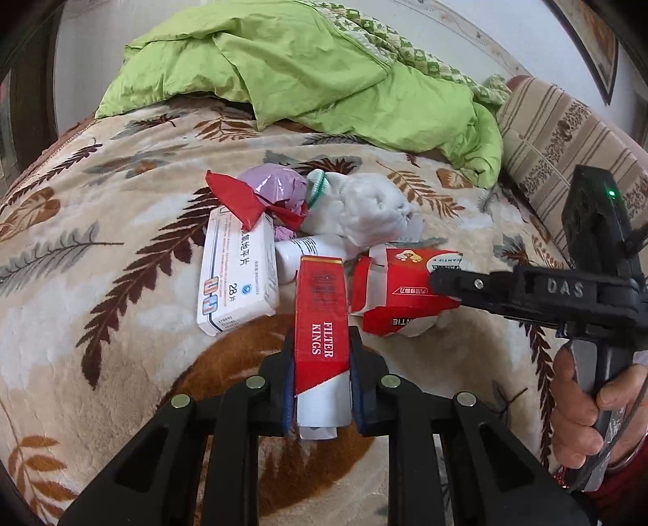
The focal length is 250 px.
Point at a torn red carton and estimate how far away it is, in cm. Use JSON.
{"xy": [399, 291], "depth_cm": 16.0}
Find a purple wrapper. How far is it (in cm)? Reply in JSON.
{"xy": [275, 188], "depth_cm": 16.6}
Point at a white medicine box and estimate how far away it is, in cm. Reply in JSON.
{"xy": [239, 278], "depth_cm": 13.9}
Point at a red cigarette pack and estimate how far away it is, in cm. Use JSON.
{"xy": [321, 319], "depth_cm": 10.9}
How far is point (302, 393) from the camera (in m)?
0.088
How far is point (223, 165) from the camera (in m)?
0.272
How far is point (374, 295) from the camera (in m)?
0.162
